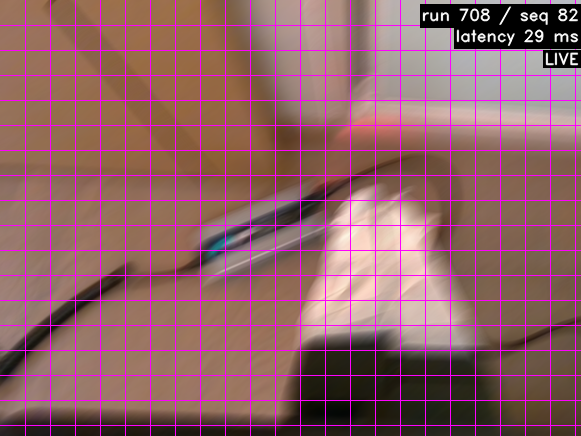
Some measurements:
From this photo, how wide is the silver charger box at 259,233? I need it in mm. About 107 millimetres
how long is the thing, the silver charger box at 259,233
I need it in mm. About 223 millimetres
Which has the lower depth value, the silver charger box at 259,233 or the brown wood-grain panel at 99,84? The brown wood-grain panel
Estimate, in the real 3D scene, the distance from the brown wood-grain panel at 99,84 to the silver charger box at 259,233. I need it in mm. About 332 millimetres
